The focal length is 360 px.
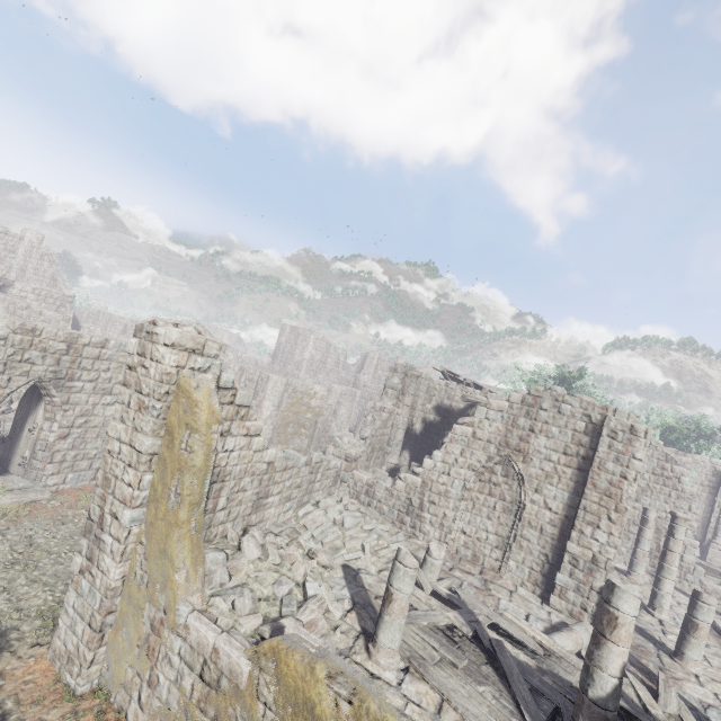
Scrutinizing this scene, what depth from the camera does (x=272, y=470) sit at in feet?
37.4

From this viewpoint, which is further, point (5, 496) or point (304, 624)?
point (5, 496)

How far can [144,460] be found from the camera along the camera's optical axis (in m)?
7.14

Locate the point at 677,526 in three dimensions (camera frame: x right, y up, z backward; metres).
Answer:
(12.07, -6.32, -13.72)

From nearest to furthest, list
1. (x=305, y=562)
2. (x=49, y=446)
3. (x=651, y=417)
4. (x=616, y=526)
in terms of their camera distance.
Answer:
(x=305, y=562) < (x=616, y=526) < (x=49, y=446) < (x=651, y=417)

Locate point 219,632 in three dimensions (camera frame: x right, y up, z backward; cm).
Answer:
(-243, -467, -619)

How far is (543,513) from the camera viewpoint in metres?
12.6

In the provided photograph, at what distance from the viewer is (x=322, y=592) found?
8.56 m

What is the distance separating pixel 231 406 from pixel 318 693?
6039mm

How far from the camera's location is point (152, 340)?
293 inches

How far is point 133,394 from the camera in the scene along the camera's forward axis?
24.6 ft

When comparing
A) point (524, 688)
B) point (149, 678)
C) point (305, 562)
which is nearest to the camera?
point (149, 678)

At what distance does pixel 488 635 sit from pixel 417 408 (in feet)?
48.9

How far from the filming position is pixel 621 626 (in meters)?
5.99

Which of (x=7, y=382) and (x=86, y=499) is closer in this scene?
(x=7, y=382)

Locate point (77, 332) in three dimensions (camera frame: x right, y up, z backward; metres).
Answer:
(-10.86, 1.06, -13.82)

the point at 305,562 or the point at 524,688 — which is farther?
the point at 305,562

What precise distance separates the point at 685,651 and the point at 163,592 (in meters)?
14.4

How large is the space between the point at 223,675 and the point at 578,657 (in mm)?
9209

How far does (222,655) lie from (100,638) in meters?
3.12

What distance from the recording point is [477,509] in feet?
45.0

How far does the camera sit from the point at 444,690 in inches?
281

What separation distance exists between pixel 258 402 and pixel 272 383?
5.47 ft
